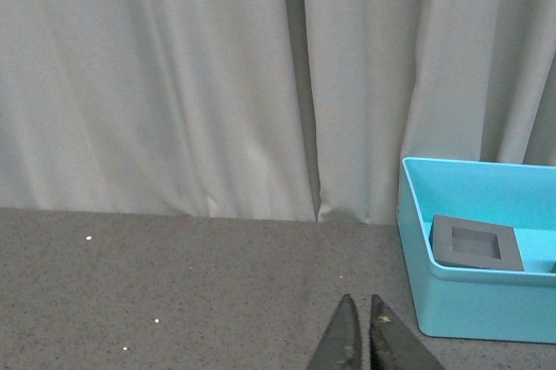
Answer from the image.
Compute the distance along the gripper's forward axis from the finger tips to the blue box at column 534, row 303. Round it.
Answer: 24 cm or so.
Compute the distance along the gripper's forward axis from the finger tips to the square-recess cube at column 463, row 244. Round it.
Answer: 32 cm or so.
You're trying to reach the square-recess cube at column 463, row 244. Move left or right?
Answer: Easy: right.
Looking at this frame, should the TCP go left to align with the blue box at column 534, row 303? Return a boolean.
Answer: False
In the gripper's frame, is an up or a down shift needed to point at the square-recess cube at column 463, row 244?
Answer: You'd move down.
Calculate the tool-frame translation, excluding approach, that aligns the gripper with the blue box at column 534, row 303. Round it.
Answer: The gripper should go 20 cm to the right and 20 cm down.
